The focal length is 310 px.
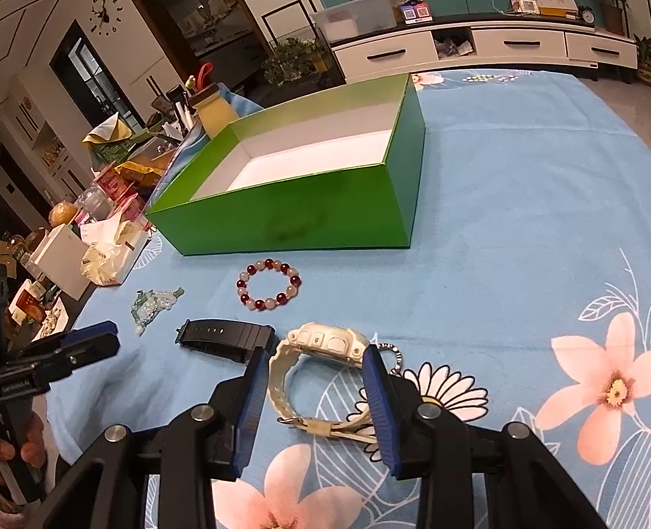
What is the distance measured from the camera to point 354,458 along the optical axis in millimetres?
140

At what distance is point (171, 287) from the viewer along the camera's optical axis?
1.039 feet

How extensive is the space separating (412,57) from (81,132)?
144.61 inches

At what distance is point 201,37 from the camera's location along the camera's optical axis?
2969mm

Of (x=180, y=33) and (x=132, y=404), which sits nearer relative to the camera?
(x=132, y=404)

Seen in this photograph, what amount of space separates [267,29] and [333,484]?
246.0cm

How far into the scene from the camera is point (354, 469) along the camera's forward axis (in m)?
0.136

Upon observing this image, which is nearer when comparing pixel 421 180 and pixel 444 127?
pixel 421 180

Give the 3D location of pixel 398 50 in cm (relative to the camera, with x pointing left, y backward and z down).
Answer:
(-43.2, -142.7, -124.8)

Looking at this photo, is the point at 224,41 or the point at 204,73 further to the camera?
the point at 224,41

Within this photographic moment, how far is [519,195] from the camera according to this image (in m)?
0.213

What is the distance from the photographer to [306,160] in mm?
377

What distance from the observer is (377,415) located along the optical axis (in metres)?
0.087

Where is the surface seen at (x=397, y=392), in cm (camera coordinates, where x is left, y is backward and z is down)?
(-2.3, -8.9, 4.0)

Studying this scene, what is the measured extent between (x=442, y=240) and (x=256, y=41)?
421.8 centimetres

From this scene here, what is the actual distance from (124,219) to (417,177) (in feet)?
1.445

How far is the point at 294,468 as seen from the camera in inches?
5.76

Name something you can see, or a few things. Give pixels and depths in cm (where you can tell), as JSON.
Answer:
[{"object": "red-and-white bead bracelet", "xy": [269, 283]}, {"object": "black watch", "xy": [222, 338], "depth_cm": 19.5}, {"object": "white watch", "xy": [327, 341], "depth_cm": 15.3}]
